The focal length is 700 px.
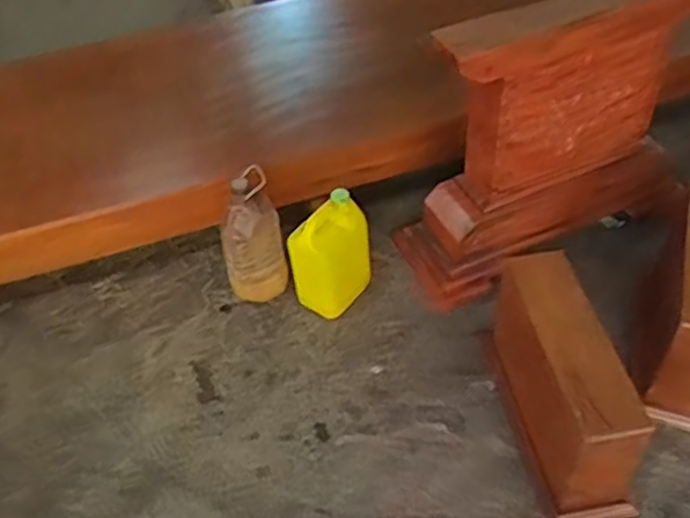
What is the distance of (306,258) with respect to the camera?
165.6 centimetres

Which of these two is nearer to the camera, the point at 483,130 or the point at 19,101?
the point at 483,130

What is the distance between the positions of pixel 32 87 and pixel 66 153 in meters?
0.292

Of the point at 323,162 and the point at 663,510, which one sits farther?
the point at 323,162

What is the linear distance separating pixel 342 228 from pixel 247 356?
39.5 centimetres

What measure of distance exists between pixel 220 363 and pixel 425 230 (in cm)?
63.8

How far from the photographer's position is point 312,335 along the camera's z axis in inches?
69.98

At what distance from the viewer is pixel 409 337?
5.812 ft

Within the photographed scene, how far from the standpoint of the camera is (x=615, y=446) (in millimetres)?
1213

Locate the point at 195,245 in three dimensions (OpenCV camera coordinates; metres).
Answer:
(-0.431, -0.038, 2.027)

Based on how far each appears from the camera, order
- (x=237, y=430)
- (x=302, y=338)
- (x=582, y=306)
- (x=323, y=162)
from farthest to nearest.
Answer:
(x=323, y=162) → (x=302, y=338) → (x=237, y=430) → (x=582, y=306)

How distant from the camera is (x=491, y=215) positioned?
5.722 feet

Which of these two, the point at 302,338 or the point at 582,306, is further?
the point at 302,338

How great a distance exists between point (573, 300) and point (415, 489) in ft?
1.675

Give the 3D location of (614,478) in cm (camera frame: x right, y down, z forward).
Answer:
(50.1, 40.8, 131.1)

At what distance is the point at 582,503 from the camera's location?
1.373 m

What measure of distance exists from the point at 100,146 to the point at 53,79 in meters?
0.326

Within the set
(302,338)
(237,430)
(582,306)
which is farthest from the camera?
(302,338)

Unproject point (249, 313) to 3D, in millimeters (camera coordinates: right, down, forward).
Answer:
(-248, 143, 1827)

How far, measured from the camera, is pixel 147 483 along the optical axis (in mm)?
1528

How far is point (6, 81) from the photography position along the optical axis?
7.101 ft

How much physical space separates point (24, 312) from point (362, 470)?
1.014m

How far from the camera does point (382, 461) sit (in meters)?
1.513
